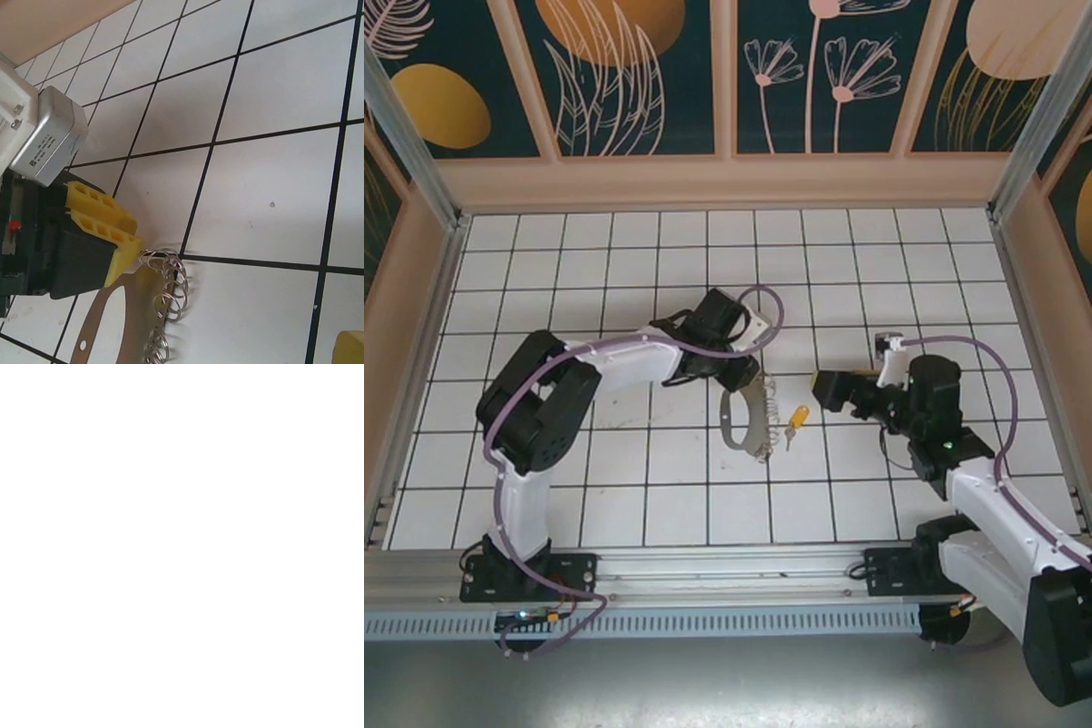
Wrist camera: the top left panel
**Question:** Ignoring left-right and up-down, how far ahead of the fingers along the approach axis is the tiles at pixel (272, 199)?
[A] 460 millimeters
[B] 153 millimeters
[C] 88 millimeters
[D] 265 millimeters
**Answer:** B

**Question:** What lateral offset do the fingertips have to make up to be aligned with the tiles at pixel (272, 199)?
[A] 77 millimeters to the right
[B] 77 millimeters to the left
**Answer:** A

